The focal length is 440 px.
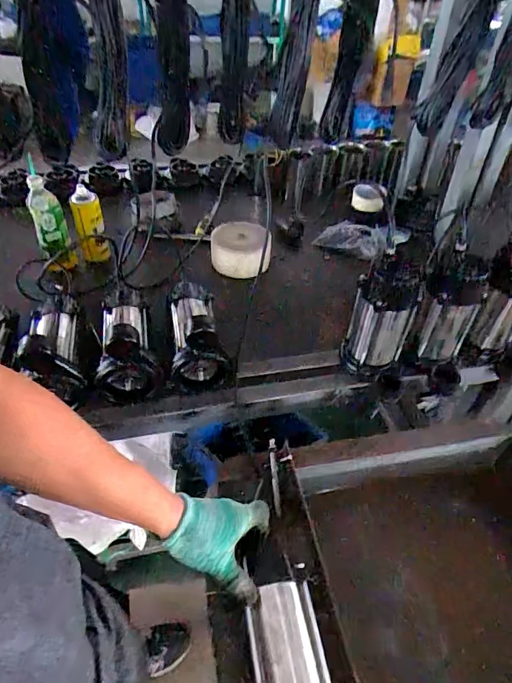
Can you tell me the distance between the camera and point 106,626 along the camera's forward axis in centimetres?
41.9

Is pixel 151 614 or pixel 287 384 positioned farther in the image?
pixel 151 614

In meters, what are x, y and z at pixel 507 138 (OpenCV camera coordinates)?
(0.635, -0.511, 1.119)

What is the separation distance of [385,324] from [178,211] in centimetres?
69.8

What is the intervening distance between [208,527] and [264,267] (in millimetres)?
733

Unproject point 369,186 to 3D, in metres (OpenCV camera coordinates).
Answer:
(0.305, -0.417, 1.197)

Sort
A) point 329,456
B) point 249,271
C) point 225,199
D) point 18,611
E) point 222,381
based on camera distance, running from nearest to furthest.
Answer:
point 18,611 < point 329,456 < point 222,381 < point 249,271 < point 225,199

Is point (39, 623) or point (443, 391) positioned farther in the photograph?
point (443, 391)

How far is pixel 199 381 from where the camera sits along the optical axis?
81.6 centimetres

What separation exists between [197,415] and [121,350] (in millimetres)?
182

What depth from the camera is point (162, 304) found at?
89.5 cm

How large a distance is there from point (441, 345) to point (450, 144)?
625 millimetres

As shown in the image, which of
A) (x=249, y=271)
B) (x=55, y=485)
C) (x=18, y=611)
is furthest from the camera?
(x=249, y=271)

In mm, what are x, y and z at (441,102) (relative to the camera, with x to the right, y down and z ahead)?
(421, -543, 1011)

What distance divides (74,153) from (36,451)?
3.787 feet

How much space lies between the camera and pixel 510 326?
0.869 m

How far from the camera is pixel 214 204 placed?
1334 millimetres

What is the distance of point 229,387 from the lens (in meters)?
0.840

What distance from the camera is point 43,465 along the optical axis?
424mm

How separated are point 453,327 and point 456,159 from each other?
2.048ft

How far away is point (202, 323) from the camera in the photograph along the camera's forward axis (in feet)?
2.501

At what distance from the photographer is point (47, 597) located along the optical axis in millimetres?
327

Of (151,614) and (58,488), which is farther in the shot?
(151,614)
